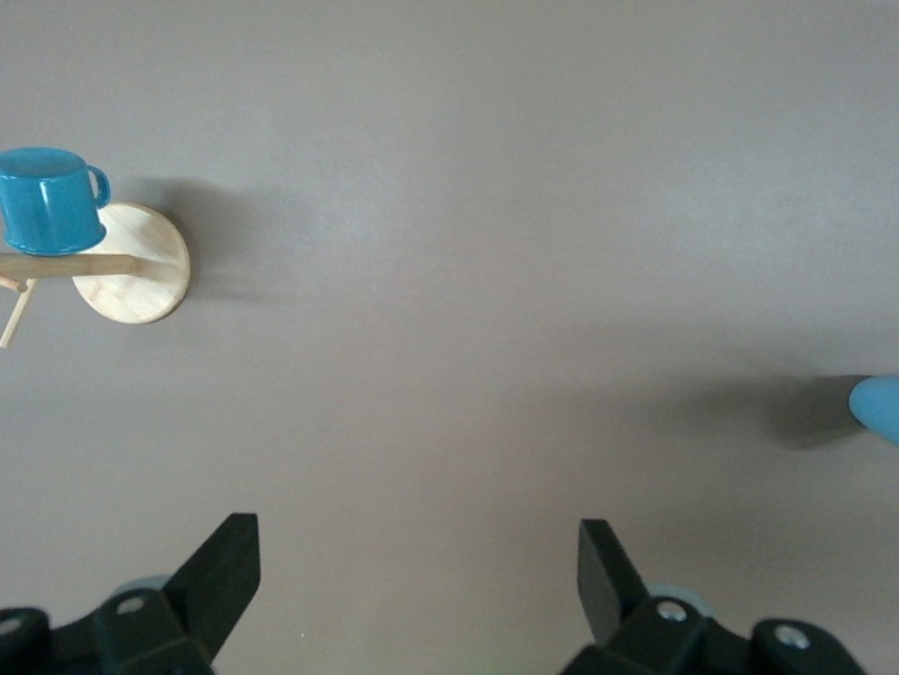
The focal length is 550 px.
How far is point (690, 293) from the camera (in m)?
0.586
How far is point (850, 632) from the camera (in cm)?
63.9
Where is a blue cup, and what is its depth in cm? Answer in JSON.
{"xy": [48, 200], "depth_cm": 43.6}
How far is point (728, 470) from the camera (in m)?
0.614
